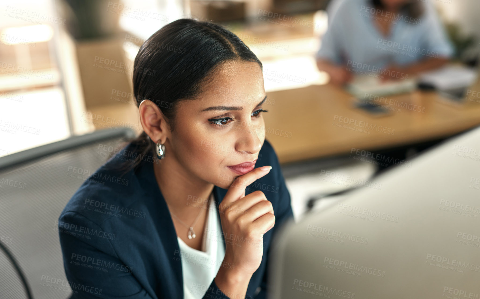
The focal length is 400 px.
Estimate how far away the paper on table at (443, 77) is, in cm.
208.4
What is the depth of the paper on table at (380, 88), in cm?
207.6
